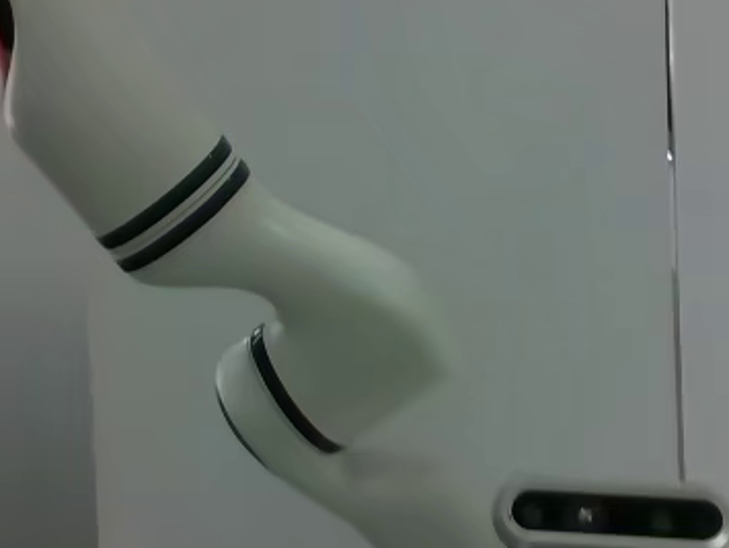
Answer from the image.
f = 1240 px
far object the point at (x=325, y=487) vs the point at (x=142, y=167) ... the point at (x=325, y=487)
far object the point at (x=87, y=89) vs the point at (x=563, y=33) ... the point at (x=563, y=33)
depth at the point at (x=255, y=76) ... 87 cm
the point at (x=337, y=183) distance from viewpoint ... 86 cm
